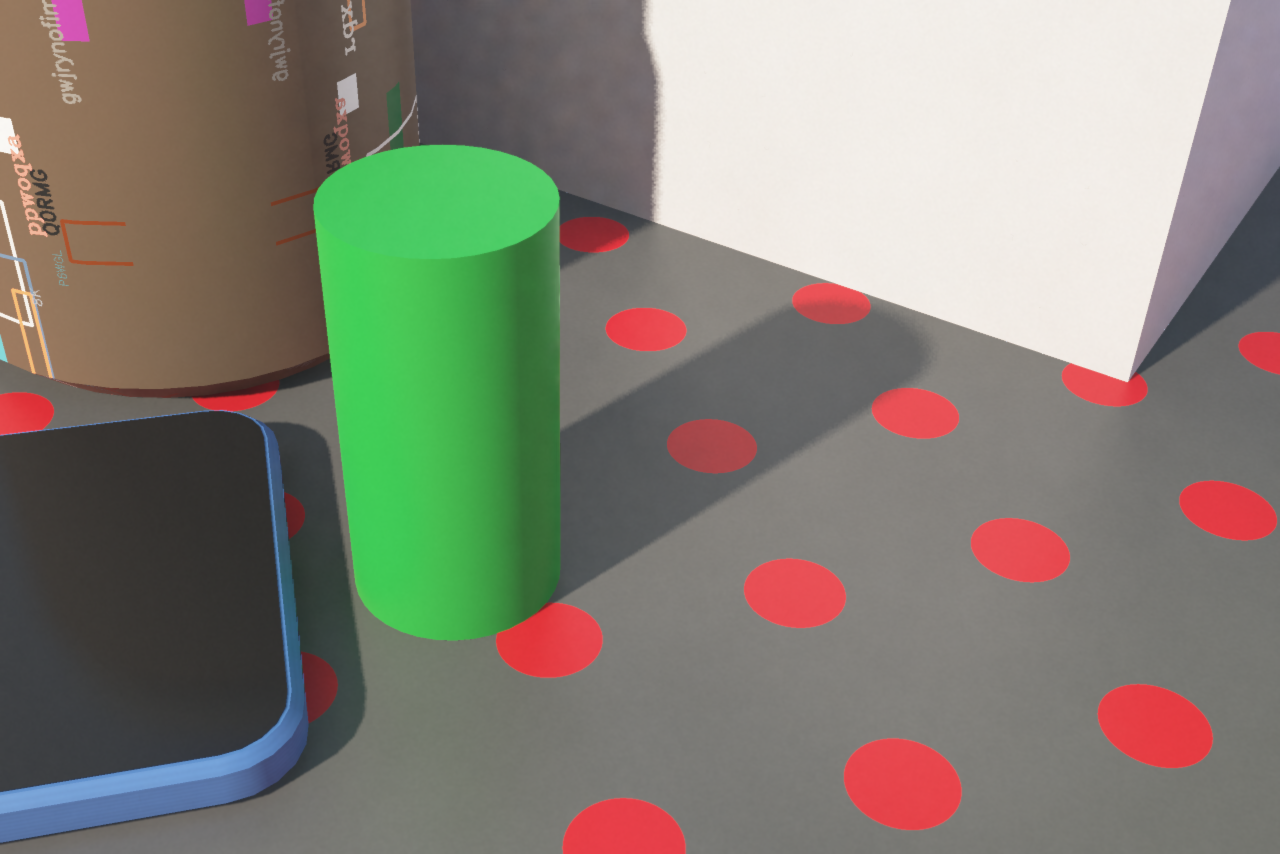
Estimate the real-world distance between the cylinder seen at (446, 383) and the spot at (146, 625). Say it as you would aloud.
two inches
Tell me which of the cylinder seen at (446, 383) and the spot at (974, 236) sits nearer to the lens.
the cylinder seen at (446, 383)
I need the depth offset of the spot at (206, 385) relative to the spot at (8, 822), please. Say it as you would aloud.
three inches
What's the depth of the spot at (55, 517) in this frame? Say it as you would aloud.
nine inches
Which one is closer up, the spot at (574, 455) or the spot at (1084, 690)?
the spot at (1084, 690)
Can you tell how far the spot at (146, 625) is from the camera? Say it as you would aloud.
eight inches
